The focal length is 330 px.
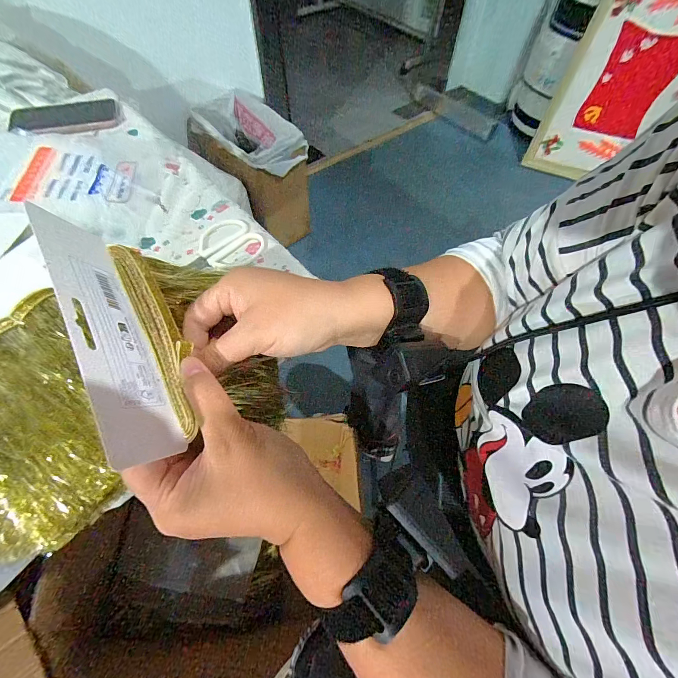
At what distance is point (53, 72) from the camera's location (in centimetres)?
77.0

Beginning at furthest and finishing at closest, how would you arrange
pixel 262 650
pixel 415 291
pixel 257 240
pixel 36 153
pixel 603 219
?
pixel 262 650 → pixel 36 153 → pixel 257 240 → pixel 415 291 → pixel 603 219

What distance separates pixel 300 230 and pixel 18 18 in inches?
39.70

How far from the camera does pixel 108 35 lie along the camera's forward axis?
105.5 centimetres

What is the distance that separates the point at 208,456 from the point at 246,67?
1.513m

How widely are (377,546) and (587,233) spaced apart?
0.240 m

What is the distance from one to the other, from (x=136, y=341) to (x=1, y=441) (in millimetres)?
176

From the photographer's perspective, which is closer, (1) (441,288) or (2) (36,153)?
(1) (441,288)

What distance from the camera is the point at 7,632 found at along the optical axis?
512mm

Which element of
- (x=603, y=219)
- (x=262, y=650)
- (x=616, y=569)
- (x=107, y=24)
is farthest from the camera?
(x=107, y=24)

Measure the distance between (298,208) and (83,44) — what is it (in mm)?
824

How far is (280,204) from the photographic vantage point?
1.257 m

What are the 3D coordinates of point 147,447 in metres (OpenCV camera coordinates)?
(-0.102, 0.058, 0.177)

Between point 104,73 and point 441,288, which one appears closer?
point 441,288

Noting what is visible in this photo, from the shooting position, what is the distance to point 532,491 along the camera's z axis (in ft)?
0.780

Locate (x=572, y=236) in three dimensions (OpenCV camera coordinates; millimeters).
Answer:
(162, -71, 231)

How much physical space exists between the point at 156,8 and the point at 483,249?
1316 millimetres

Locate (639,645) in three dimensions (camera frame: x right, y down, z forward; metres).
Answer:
(0.140, 0.143, 0.155)

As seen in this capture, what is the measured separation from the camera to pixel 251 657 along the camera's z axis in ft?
1.978

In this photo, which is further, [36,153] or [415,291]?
[36,153]

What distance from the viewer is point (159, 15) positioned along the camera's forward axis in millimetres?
1007

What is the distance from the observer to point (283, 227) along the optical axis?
1359 mm

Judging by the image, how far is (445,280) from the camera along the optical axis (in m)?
0.295
